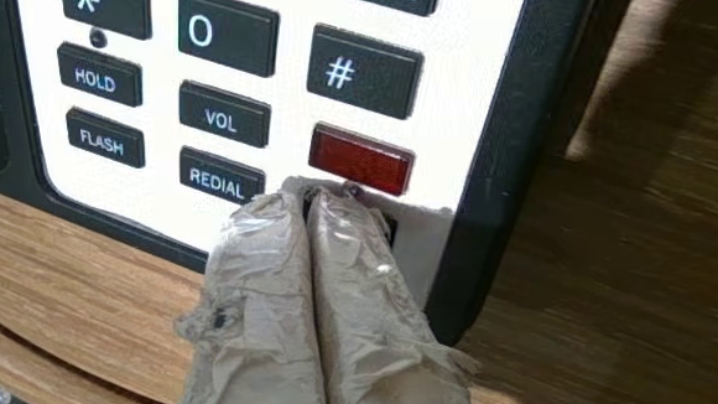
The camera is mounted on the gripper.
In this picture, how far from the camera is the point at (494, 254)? I'd say 12.5cm.
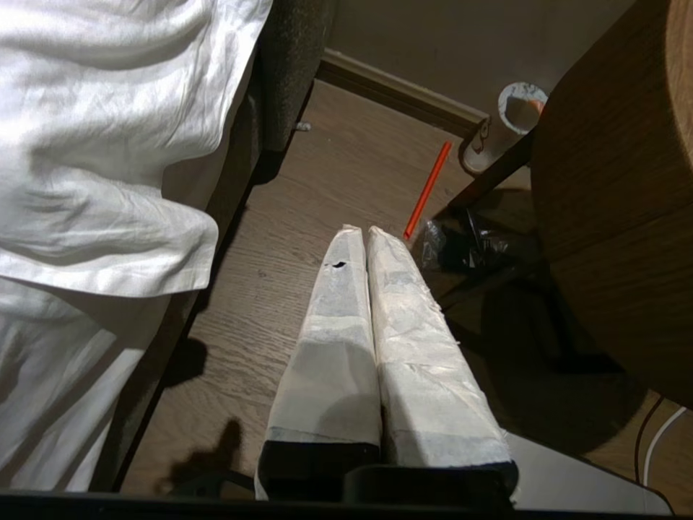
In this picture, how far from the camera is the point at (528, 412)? I'd say 86.5cm.
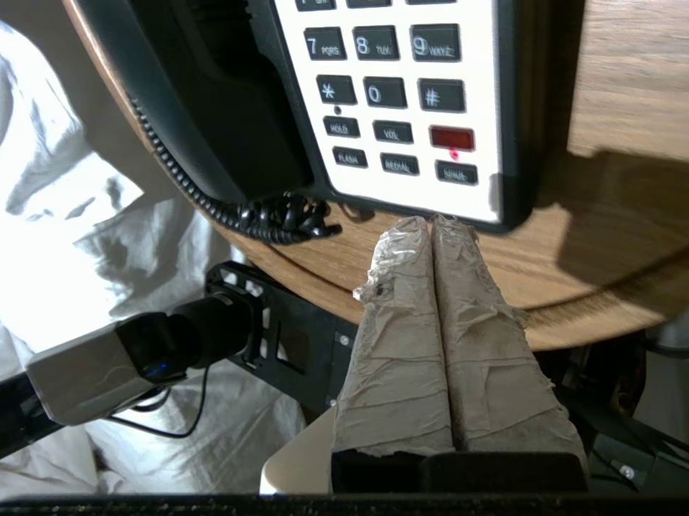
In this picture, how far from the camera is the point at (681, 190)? I'd say 13.3cm.
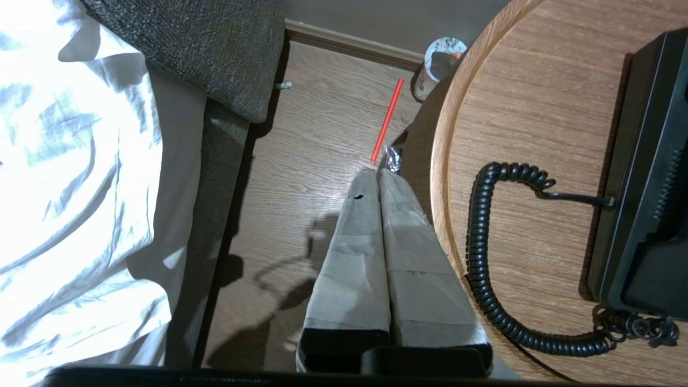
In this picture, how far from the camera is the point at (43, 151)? I'd say 27.8cm.
